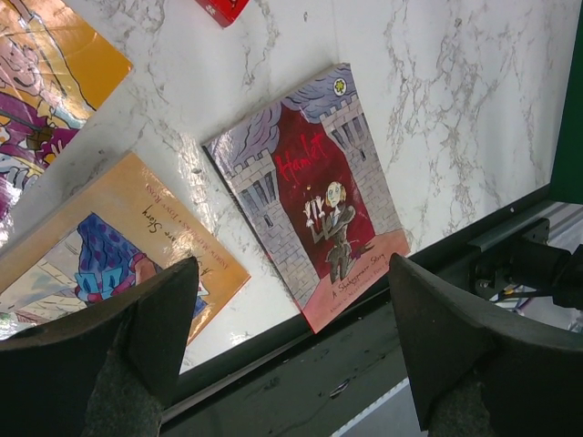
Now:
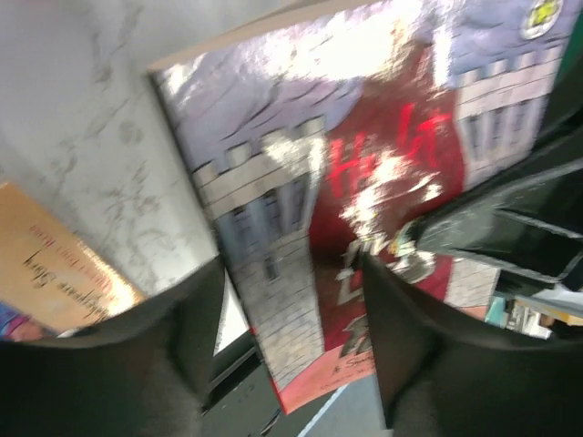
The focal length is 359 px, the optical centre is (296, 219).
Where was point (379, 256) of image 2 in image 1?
moved
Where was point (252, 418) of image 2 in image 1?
[325, 379]
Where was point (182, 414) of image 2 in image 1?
on the gripper
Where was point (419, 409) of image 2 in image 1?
on the gripper
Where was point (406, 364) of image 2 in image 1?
on the gripper
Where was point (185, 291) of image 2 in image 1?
on the gripper
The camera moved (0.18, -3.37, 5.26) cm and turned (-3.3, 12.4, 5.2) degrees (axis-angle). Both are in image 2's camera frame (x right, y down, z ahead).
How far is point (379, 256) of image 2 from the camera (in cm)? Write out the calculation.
Match in image 1: it moved, so can't triangulate
Estimated depth ≈ 15.0 cm
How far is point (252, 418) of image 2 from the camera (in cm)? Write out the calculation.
Match in image 1: (325, 379)
Lens distortion: small
Corrected for the turn = (325, 379) rotated by (3.3, -12.4, -5.2) degrees = (260, 355)
Disparity in y = 355 − 418 = -63 px
Pixels from centre = 355 − 219 = 136 px
Depth = (focal length × move down − pixels from centre × move ahead) ÷ disparity = (359 × (-3.37) − 136 × 5.26) ÷ (-63) = (-1209.83 − 715.36) ÷ (-63) = -1925.19 ÷ (-63) = 30.6 cm
